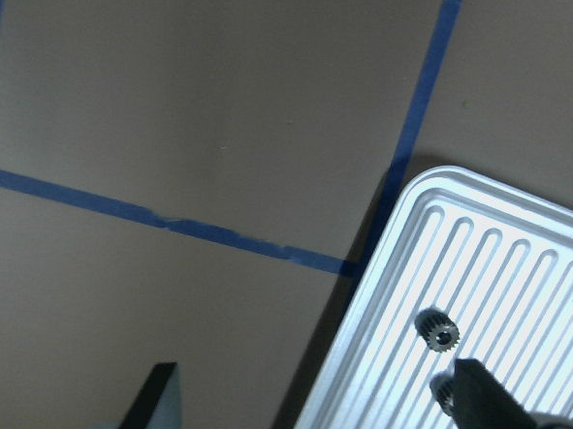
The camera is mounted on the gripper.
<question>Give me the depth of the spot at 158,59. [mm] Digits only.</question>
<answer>242</answer>
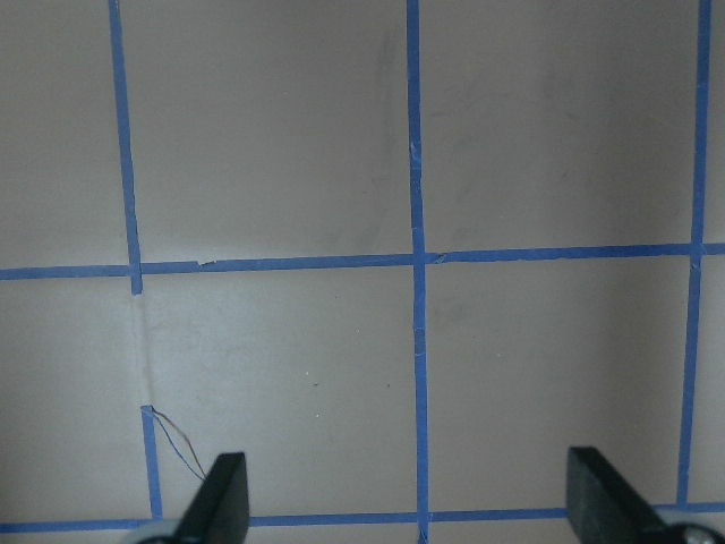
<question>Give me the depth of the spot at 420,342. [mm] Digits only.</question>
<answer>463</answer>
